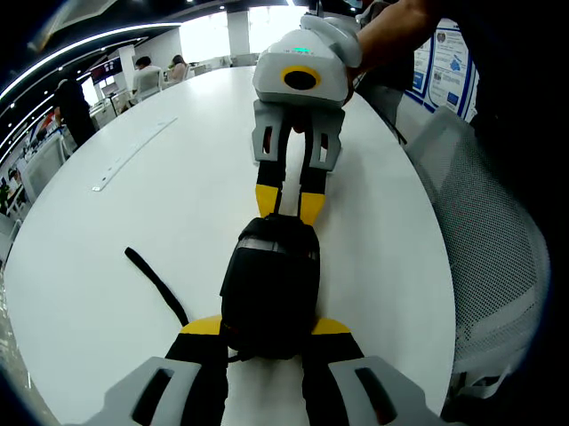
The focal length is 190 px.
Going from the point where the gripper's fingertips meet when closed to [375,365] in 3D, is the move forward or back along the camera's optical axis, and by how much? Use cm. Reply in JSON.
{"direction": "back", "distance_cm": 6.4}

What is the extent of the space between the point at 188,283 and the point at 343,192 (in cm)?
21.4

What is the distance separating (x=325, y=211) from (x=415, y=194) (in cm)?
17.6

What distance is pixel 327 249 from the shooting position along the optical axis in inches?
7.32

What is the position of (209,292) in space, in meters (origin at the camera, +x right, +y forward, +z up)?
(-0.060, 0.157, -0.062)

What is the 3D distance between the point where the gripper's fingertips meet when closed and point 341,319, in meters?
0.07

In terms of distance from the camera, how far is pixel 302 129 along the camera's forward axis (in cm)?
18.2

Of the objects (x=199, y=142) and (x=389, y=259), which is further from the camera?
(x=199, y=142)

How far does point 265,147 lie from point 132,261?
188mm

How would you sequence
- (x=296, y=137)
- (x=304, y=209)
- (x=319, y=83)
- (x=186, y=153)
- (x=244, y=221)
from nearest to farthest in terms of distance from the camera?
(x=319, y=83), (x=304, y=209), (x=244, y=221), (x=186, y=153), (x=296, y=137)

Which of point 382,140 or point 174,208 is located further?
point 382,140

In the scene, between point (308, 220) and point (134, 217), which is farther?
point (134, 217)

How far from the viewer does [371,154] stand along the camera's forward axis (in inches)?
11.83

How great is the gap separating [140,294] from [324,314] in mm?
181

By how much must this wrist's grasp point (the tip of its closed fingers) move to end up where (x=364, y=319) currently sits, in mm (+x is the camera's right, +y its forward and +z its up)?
(79, 27, -28)

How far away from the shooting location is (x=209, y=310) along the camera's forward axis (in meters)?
0.15

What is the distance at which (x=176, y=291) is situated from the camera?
0.510 ft

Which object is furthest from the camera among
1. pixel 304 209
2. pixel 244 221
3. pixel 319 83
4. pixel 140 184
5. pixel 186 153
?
pixel 186 153

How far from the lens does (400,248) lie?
18.6 cm

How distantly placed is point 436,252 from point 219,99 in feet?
2.20

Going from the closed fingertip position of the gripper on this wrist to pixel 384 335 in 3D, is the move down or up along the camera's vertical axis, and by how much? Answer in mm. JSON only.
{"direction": "down", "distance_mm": 45}

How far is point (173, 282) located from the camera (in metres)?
0.16

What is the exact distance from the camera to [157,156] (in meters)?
0.29

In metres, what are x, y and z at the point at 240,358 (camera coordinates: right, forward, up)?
(-0.027, 0.120, -0.105)

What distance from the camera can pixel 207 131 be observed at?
1.120 feet

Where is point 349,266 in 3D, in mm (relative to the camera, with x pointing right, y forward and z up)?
(75, 175, -42)

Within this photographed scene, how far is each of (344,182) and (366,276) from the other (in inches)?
5.43
